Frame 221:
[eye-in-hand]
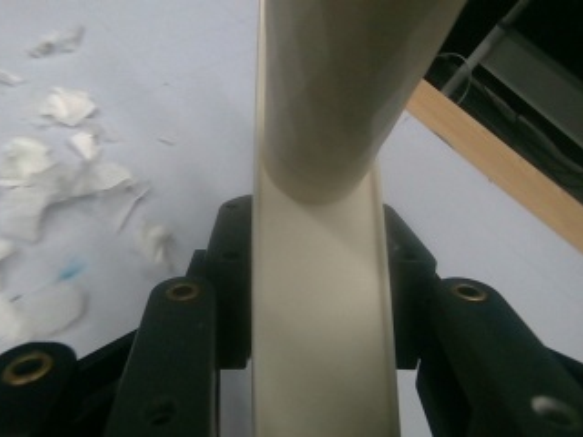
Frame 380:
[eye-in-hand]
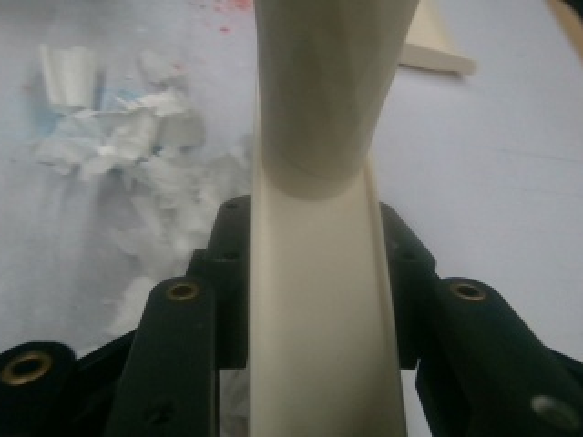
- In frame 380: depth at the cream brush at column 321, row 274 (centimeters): 8
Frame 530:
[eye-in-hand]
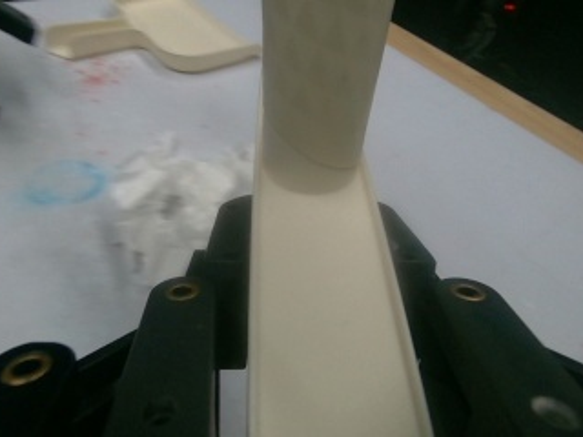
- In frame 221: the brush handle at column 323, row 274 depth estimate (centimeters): 8
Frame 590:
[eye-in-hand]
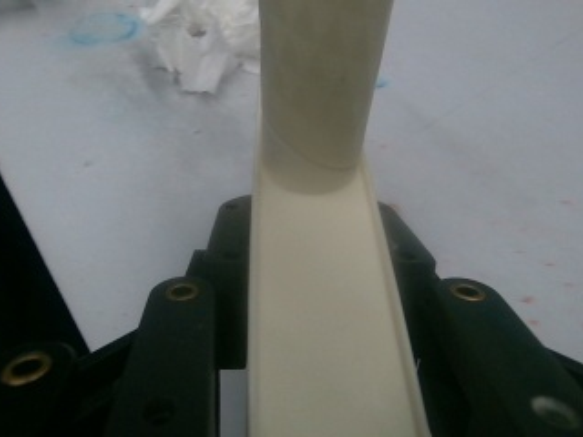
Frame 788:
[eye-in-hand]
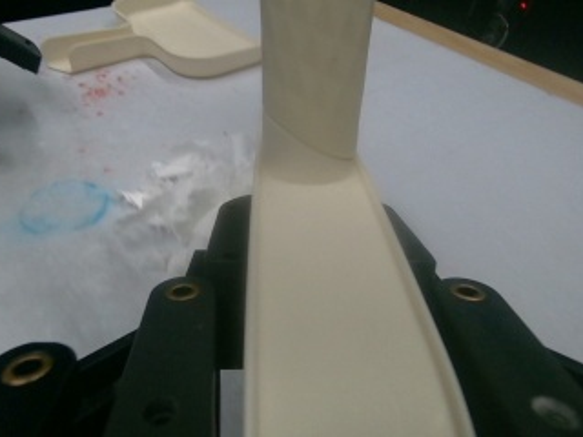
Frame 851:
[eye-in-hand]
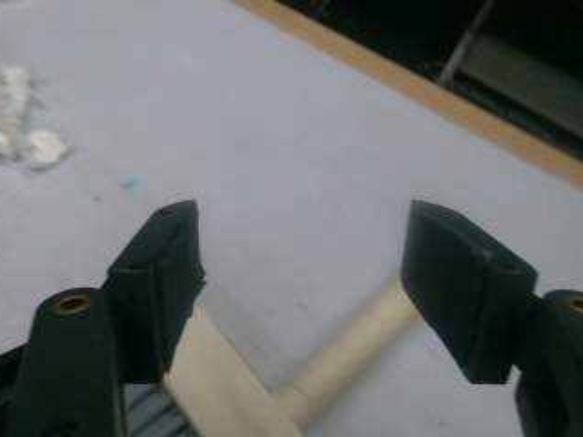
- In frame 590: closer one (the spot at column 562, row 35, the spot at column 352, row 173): spot at column 352, row 173
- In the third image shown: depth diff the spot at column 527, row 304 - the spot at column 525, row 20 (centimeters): -134
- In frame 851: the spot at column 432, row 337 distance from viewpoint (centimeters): 23
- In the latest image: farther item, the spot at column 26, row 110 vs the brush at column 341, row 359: spot at column 26, row 110
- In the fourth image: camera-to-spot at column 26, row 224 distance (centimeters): 19
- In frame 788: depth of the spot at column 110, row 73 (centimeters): 33
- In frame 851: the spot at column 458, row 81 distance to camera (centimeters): 157
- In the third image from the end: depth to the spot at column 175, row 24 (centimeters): 27
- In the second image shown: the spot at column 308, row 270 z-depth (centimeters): 8
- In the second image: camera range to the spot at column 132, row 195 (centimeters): 16
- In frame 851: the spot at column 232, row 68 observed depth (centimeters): 36
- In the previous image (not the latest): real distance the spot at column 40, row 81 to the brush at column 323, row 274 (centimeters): 34
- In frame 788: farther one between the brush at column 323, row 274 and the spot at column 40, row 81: spot at column 40, row 81
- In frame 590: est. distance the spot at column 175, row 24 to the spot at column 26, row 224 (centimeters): 17
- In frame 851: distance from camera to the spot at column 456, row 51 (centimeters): 149
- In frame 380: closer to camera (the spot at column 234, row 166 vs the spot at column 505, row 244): spot at column 234, row 166
